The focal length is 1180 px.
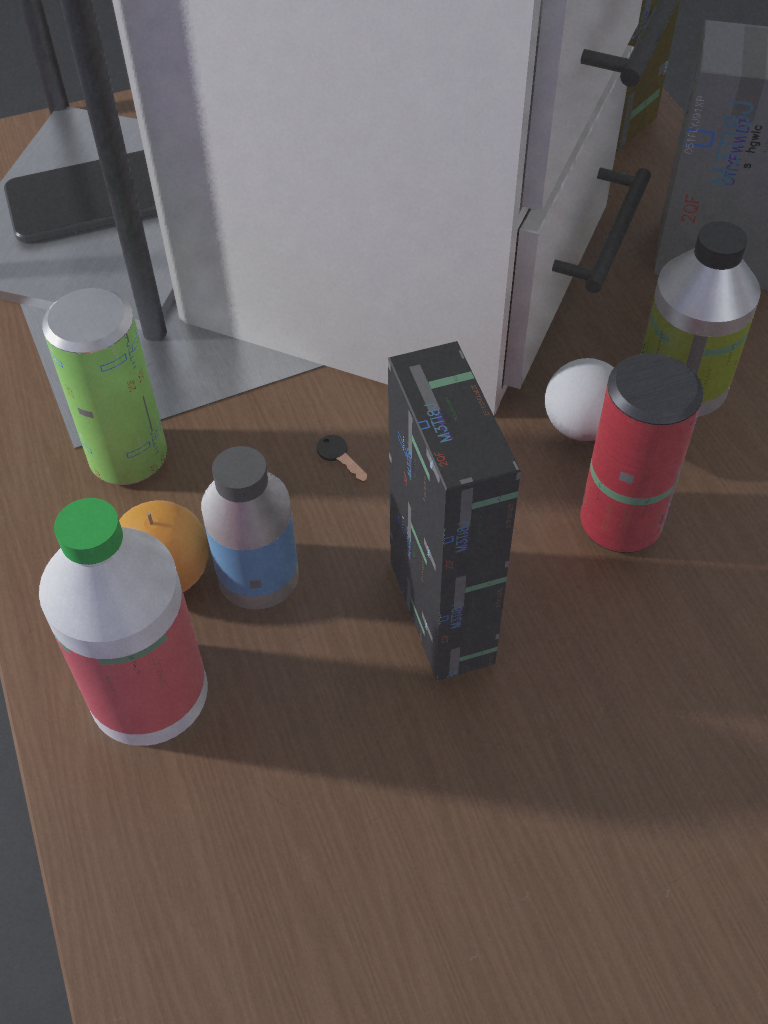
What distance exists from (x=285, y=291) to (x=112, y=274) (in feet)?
0.547

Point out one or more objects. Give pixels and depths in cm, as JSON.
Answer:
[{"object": "can", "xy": [639, 450], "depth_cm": 66.6}, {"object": "bottle", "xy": [250, 530], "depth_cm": 66.7}]

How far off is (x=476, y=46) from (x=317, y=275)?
216 millimetres

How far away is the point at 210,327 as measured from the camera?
0.868m

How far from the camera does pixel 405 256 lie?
2.409ft

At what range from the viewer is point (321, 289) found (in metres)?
0.788

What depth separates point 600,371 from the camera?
77.0cm

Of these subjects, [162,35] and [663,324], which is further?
[663,324]

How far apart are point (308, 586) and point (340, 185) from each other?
24.6 centimetres

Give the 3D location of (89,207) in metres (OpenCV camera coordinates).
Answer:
(-0.231, -0.239, 0.926)

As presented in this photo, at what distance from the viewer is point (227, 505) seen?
2.173 feet

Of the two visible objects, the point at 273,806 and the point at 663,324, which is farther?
the point at 663,324

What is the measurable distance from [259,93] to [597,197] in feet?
0.979

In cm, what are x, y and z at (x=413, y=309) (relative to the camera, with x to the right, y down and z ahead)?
(1.9, -13.2, 76.8)

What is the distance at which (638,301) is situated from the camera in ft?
2.905

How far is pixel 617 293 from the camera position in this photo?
891 millimetres

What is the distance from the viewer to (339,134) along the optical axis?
681 millimetres

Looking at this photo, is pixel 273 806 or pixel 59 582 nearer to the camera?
pixel 59 582
